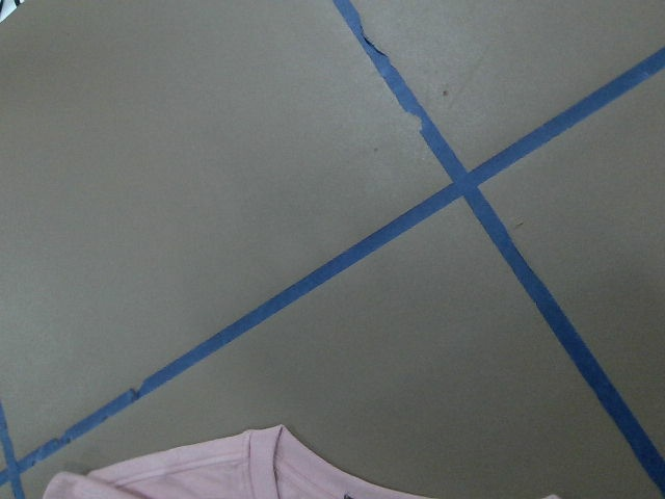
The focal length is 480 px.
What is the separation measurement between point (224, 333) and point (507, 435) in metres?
0.183

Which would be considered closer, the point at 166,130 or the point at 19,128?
the point at 166,130

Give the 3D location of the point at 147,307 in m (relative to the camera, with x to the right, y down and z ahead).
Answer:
(-0.135, 0.043, 0.348)

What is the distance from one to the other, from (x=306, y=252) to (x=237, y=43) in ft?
0.578

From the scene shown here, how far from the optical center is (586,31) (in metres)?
0.279

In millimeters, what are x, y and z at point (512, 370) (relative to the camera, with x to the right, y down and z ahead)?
(96, 66, 259)

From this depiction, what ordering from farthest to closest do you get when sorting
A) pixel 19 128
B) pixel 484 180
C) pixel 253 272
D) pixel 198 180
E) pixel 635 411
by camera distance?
pixel 19 128 > pixel 198 180 > pixel 253 272 > pixel 484 180 > pixel 635 411

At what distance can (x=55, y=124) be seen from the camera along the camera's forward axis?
419 millimetres

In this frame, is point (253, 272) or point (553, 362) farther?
point (253, 272)

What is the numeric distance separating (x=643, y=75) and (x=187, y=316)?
31.6 cm

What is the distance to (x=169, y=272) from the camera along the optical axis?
13.66 inches

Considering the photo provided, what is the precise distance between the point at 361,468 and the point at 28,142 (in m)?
0.392

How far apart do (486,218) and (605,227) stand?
2.39 inches

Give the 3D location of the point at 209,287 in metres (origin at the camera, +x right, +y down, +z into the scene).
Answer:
(-0.086, 0.027, 0.333)

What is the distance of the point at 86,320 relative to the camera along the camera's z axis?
0.365 metres

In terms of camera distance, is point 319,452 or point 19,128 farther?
point 19,128

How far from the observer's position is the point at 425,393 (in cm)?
27.2

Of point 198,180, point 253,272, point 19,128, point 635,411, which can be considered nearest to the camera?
point 635,411

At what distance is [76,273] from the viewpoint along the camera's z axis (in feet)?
1.237

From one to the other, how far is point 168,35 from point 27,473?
1.168 ft

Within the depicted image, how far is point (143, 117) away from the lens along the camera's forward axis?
38.4 centimetres

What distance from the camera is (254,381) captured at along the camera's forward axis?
1.013 feet

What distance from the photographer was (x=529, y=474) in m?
0.247
